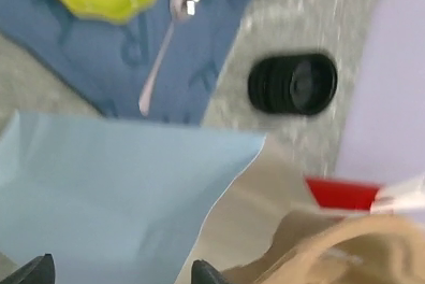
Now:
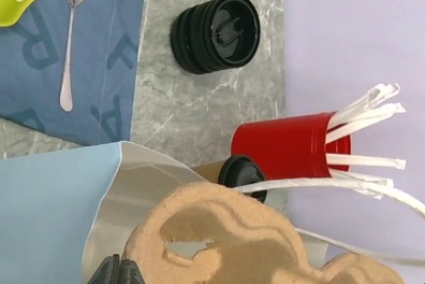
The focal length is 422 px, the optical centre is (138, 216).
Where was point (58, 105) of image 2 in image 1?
[136, 105]
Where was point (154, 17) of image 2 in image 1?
[240, 52]
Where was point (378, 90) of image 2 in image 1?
out of view
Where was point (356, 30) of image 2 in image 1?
[421, 117]
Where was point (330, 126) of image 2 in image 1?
[378, 196]
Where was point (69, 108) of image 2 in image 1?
[145, 110]
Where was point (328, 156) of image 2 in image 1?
hidden
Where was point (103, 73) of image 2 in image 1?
[183, 88]
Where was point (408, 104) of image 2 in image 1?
out of view
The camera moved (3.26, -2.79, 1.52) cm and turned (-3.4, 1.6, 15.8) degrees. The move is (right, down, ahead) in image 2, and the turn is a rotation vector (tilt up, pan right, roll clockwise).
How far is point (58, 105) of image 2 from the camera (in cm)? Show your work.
Same point in image 1: (136, 105)
Lens distortion: small
Without the rotation = (136, 105) rotated by (3.4, -1.6, -15.8) degrees = (90, 84)
Shift in x = 90 − 58 = 32 px
Pixels from centre = 90 − 138 = -48 px
Depth = (focal length × move right − pixels from centre × move ahead) / shift = (422 × 3.26 − (-48) × 1.52) / 32 = (1375.72 − (-72.96)) / 32 = 1448.68 / 32 = 45.3 cm
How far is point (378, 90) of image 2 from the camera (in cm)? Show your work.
Same point in image 1: out of view, so can't triangulate
Estimated depth ≈ 57.1 cm
